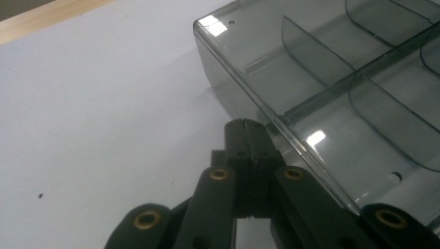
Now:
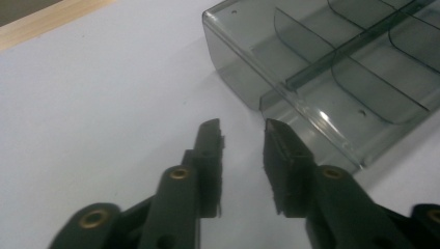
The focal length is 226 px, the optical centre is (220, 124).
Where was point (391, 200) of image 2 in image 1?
out of view
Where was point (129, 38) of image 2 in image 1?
[177, 19]
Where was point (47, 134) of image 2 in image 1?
[94, 113]
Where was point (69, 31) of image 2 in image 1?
[112, 10]
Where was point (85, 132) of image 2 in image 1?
[135, 113]
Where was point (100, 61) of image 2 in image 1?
[147, 41]
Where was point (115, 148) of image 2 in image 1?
[170, 132]
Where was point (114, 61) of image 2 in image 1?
[162, 42]
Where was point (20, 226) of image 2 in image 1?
[70, 209]
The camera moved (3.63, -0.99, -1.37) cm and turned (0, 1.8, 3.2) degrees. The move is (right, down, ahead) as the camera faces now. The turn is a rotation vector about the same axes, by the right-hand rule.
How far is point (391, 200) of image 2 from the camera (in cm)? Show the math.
Same point in image 1: out of view, so can't triangulate
Depth ~ 12.0 cm
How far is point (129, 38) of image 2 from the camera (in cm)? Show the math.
Same point in image 1: (177, 19)
Lens distortion: small
With the camera's turn undone = (177, 19) rotated by (0, -1.8, -3.2) degrees = (164, 21)
Shift in x = 164 - 129 = 35 px
Pixels from centre = 164 - 220 = -56 px
Depth = (focal length * move right - pixels from centre * move ahead) / shift = (226 * 3.63 - (-56) * (-1.37)) / 35 = (820.38 - 76.72) / 35 = 743.66 / 35 = 21.2 cm
